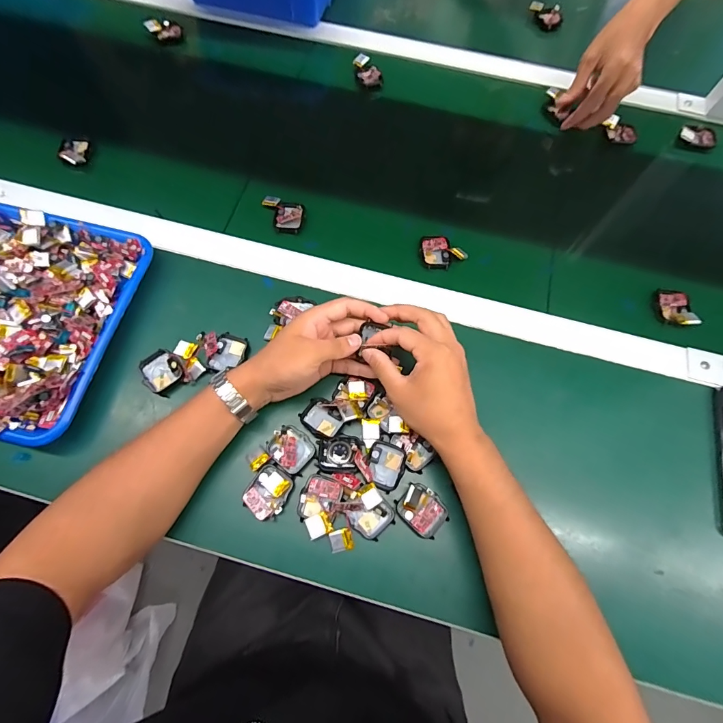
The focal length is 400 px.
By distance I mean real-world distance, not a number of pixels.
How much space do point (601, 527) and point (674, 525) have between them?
0.069 metres

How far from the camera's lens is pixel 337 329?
0.403 meters

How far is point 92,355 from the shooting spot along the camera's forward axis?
1.323 feet

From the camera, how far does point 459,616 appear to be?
0.352 m

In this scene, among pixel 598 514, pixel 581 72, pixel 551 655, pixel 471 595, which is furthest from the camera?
pixel 581 72

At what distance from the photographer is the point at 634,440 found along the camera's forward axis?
16.05 inches

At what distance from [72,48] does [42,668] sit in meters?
1.432

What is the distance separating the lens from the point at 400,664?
0.474m

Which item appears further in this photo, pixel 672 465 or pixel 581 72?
pixel 581 72

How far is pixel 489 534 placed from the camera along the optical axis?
1.078 ft

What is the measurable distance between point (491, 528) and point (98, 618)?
0.902 metres

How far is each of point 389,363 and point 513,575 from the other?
20.1 centimetres

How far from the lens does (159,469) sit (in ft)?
1.116

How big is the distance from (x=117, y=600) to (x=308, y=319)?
87.1 centimetres

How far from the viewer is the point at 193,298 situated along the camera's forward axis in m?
0.465

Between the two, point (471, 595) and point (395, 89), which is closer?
point (471, 595)

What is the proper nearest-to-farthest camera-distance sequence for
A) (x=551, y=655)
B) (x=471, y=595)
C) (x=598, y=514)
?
(x=551, y=655) → (x=471, y=595) → (x=598, y=514)

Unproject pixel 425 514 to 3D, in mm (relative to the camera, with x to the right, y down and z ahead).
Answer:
(60, 144, 374)

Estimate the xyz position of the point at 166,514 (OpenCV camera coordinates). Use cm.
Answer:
(-17.4, 13.7, 35.5)

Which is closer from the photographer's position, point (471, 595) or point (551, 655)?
point (551, 655)

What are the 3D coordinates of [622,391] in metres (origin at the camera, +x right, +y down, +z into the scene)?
(0.280, 0.032, 0.427)

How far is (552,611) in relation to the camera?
0.299 metres

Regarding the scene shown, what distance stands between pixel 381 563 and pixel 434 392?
17.6cm
